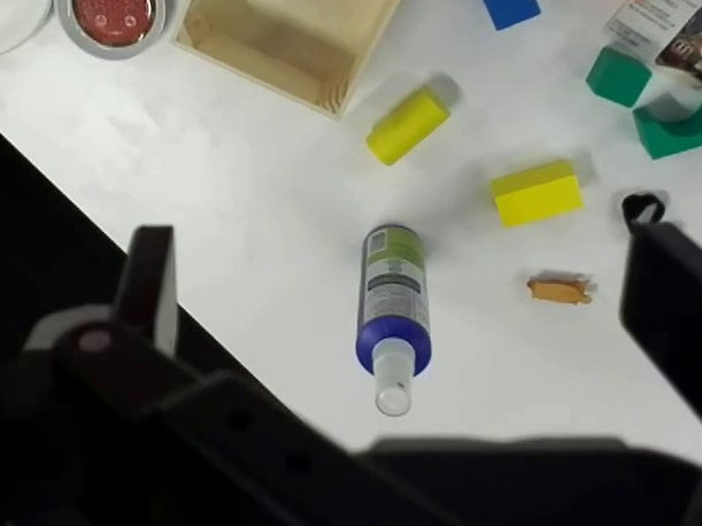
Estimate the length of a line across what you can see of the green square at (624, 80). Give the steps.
Actual size: about 3.7 cm
Edges: (593, 65), (643, 90)
Size in pixels = sqrt((643 - 593)^2 + (90 - 65)^2) = 56 px
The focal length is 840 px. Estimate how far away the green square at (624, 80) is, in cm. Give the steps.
Distance = focal length * actual size / size in pixels = 840 * 3.7 / 56 = 55.5 cm
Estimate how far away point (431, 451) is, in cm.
9.7
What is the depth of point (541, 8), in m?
0.597
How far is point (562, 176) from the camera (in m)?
0.618
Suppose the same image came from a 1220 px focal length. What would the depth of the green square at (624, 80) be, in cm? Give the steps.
Distance = focal length * actual size / size in pixels = 1220 * 3.7 / 56 = 80.6 cm
